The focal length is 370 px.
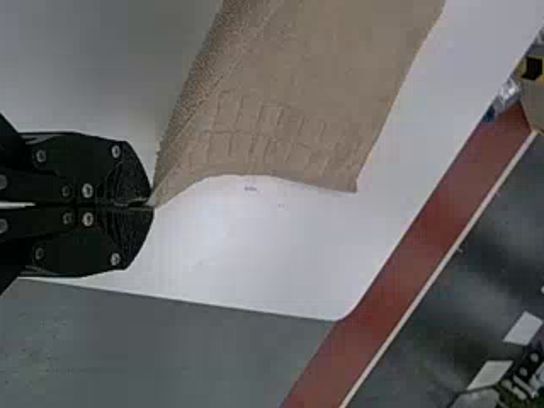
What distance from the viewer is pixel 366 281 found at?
0.593 m

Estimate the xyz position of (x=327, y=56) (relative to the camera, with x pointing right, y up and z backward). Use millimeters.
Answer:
(52, 138, -345)

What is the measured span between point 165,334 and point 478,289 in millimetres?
3399

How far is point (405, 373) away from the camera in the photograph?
3644mm

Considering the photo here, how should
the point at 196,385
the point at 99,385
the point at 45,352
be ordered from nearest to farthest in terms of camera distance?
1. the point at 45,352
2. the point at 99,385
3. the point at 196,385

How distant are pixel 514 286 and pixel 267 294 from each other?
16.856ft

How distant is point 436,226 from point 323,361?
118.2cm

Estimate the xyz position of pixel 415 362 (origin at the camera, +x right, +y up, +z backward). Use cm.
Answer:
(144.6, -159.9, -368.3)

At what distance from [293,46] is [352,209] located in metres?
0.238

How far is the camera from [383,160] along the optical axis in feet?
1.572

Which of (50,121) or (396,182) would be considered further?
(396,182)

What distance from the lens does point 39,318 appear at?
1.208 m

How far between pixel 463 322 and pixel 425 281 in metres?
1.572

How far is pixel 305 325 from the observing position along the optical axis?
211.4cm

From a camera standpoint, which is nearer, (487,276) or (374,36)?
(374,36)

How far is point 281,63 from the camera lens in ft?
1.060

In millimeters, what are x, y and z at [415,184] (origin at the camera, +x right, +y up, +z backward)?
(213, 29, -544)

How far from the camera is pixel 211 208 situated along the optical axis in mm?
361

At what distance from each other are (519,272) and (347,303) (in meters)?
4.788

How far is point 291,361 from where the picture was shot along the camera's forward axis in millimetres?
2218

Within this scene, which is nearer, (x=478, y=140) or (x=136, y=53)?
(x=136, y=53)

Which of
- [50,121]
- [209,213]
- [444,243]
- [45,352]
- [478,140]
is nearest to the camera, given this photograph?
[50,121]

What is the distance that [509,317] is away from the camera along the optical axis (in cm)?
516.6
